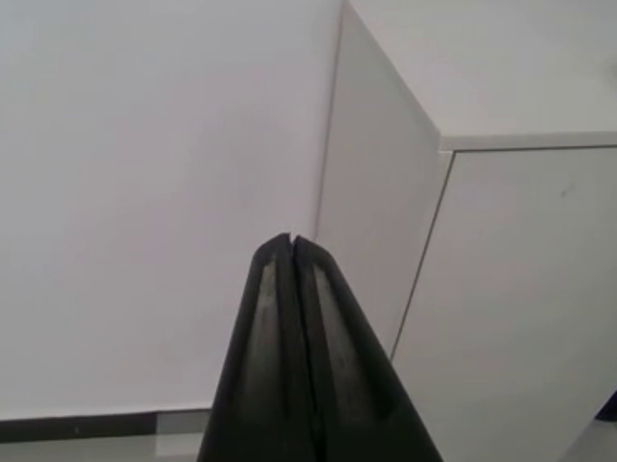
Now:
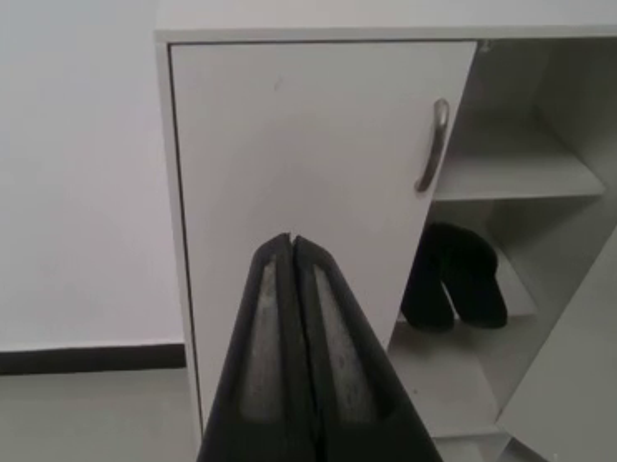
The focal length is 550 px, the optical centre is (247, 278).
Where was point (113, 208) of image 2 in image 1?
[230, 273]
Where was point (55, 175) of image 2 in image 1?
[172, 240]
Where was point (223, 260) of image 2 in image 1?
[430, 373]
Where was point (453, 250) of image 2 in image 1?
hidden
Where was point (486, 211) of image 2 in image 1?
out of view
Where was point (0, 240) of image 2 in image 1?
[101, 306]
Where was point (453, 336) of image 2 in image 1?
hidden
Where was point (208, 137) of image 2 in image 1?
[464, 252]
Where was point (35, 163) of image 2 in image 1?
[152, 229]
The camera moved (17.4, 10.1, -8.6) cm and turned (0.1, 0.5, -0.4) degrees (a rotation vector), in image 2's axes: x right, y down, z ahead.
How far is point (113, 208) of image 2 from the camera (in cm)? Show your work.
Same point in image 1: (230, 273)
Lens distortion: small
Without the rotation = (230, 273) rotated by (-0.1, -0.5, 0.4) degrees = (225, 274)
Parallax in x = 225 − 113 = 112 px
Pixels from centre = 225 − 247 = -22 px
Depth = (focal length × move right − pixels from centre × move ahead) / parallax = (550 × 17.4 − (-22) × (-8.6)) / 112 = (9570 − 189.2) / 112 = 9380.8 / 112 = 83.8 cm
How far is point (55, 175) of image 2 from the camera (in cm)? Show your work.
Same point in image 1: (172, 240)
Lens distortion: small
Without the rotation = (172, 240) rotated by (-0.1, -0.5, 0.4) degrees = (167, 240)
Parallax in x = 167 − 55 = 112 px
Pixels from centre = 167 − 247 = -80 px
Depth = (focal length × move right − pixels from centre × move ahead) / parallax = (550 × 17.4 − (-80) × (-8.6)) / 112 = (9570 − 688) / 112 = 8882 / 112 = 79.3 cm
